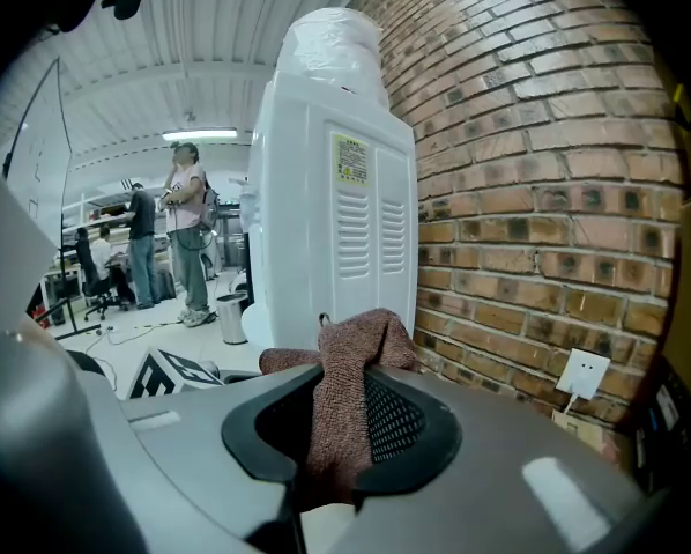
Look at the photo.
Estimate how far from the lens the cloth at (347, 369) is.
[A] 2.9 centimetres
[B] 5.1 centimetres
[C] 15.5 centimetres
[D] 8.9 centimetres
[D]
How far is it from the cloth at (347, 369) over to the point at (493, 263)?
[A] 38.9 centimetres
[B] 83.4 centimetres
[A]
how far the point at (305, 345) from the point at (411, 236)
[A] 11.9 centimetres
[B] 25.6 centimetres
[B]
Is the point at (198, 259) or is the point at (493, 263) the farther one from the camera?
[A] the point at (493, 263)
[B] the point at (198, 259)
[B]
Identify the one closer to the camera: the point at (401, 141) or the point at (184, 279).
[A] the point at (184, 279)
[B] the point at (401, 141)
[B]
whether the point at (301, 268) is farther from the viewer than the point at (411, 236)
[A] No
[B] Yes
[A]
Range to the point at (305, 345)?
[A] 9.8 centimetres
[B] 46.8 centimetres
[C] 21.4 centimetres
[D] 102.4 centimetres
[C]
How far is it from the point at (198, 259) over to the point at (184, 279)?
[A] 36.2 centimetres
[B] 21.4 centimetres
[C] 61.3 centimetres
[B]
